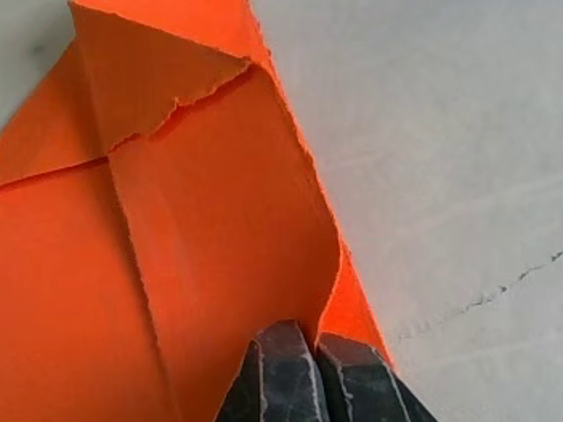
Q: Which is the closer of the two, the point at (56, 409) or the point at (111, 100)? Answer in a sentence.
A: Of the point at (56, 409) and the point at (111, 100), nearest the camera position is the point at (56, 409).
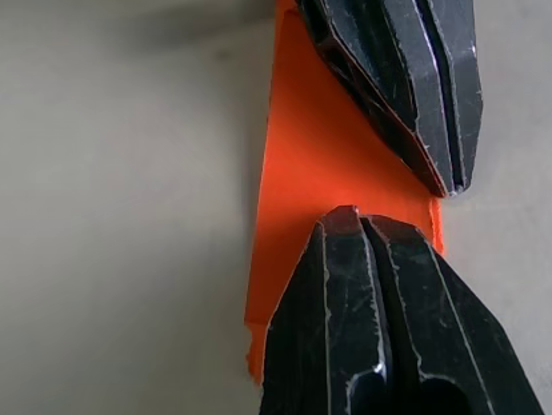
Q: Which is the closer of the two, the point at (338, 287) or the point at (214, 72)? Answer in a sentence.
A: Of the point at (338, 287) and the point at (214, 72), nearest the camera position is the point at (338, 287).
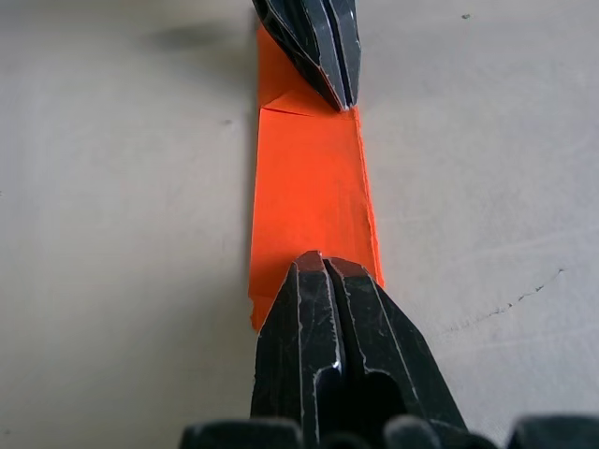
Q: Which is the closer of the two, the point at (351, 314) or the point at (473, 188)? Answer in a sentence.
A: Of the point at (351, 314) and the point at (473, 188), nearest the camera position is the point at (351, 314).
